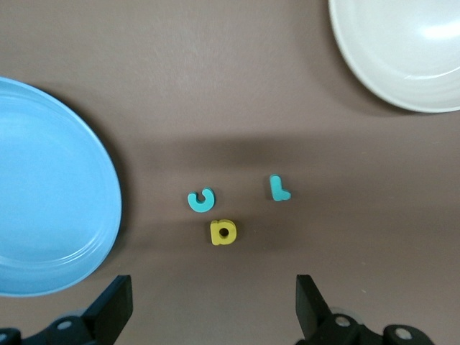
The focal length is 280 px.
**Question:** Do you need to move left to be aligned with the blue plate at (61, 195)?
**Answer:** yes

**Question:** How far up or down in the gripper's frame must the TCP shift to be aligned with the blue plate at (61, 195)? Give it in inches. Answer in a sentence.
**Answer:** For the arm to point straight at the blue plate at (61, 195), its up/down shift in the end effector's frame is 1.4 in up.

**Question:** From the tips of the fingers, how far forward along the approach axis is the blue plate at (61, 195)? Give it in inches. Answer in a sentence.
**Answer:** Ignoring sideways offset, the blue plate at (61, 195) is ahead of the fingertips along the gripper's axis by 3.8 in.

